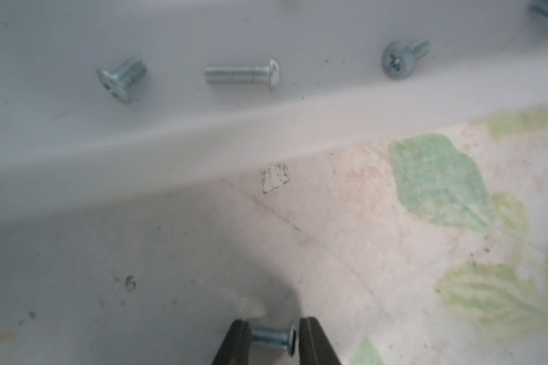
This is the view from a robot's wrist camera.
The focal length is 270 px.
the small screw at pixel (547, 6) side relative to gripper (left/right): right
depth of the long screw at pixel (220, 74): 8.8 centimetres
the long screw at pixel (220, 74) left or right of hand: left
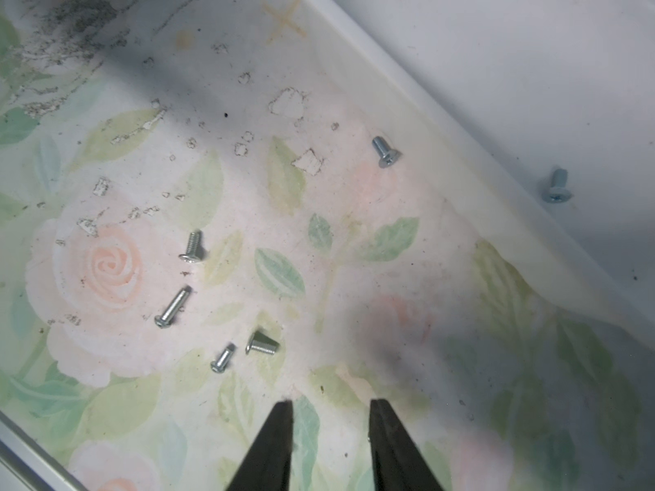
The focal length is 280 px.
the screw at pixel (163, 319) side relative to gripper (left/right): left
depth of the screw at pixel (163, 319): 16.3 centimetres
